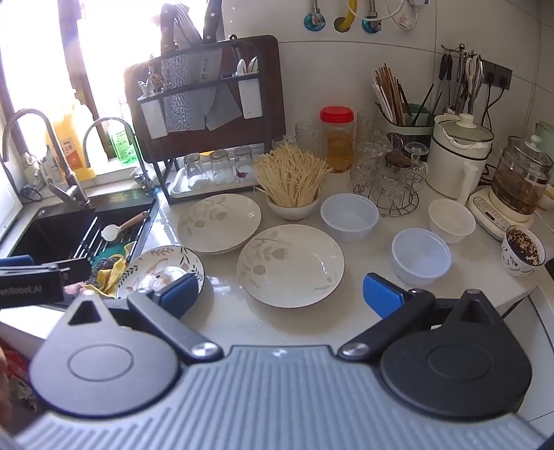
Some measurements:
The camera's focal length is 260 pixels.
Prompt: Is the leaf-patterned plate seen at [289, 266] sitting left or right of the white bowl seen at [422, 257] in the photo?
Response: Left

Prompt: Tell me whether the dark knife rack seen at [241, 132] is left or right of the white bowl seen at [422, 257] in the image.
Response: Left

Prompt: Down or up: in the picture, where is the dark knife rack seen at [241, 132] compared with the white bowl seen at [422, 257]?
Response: Up

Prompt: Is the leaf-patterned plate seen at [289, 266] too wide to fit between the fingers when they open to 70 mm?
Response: Yes

